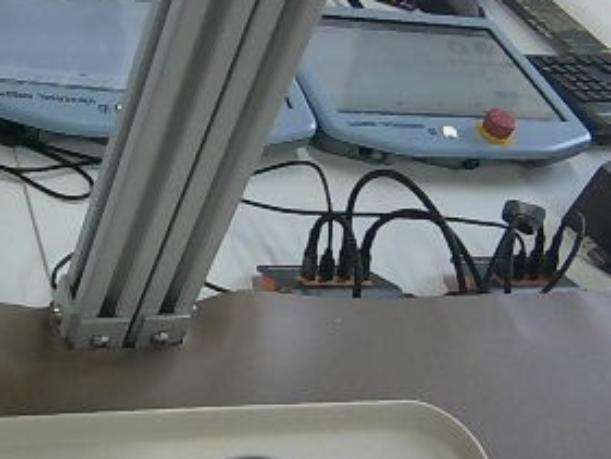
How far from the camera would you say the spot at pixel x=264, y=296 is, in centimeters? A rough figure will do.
Roughly 58 cm from the viewpoint.

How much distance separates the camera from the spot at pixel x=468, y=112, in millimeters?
Around 980 mm.

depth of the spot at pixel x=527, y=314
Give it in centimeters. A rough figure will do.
That's 67 cm.

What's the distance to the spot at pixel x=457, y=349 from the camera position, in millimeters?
Around 617 mm.

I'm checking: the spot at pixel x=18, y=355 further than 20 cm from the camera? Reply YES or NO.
YES

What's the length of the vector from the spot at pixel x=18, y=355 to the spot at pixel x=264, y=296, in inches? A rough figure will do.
Roughly 6 in in a straight line.

